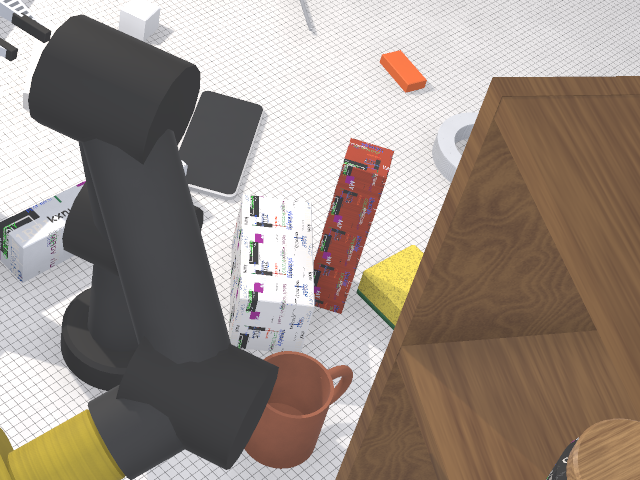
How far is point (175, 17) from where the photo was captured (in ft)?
4.802

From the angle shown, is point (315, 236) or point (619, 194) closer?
point (619, 194)

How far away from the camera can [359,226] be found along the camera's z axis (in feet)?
3.637

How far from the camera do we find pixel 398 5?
1.573 metres

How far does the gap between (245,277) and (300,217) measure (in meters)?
0.099

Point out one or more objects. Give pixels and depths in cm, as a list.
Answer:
- box [271,274]: 111.7 cm

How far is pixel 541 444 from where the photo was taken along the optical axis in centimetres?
82.4

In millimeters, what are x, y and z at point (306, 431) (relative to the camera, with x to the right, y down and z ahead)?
(-11, 162, 1028)

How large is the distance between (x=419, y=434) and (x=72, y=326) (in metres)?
0.331

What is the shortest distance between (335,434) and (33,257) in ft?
1.065

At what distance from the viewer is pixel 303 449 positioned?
1051 mm

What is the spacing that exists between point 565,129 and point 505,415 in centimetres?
23.8

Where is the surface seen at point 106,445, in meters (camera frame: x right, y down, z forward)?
(-0.143, 0.138, 0.815)

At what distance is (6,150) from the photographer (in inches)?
49.53

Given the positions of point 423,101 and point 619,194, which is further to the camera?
point 423,101

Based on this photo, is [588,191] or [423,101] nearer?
[588,191]

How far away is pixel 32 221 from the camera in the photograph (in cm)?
113.2

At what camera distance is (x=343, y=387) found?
1091 mm
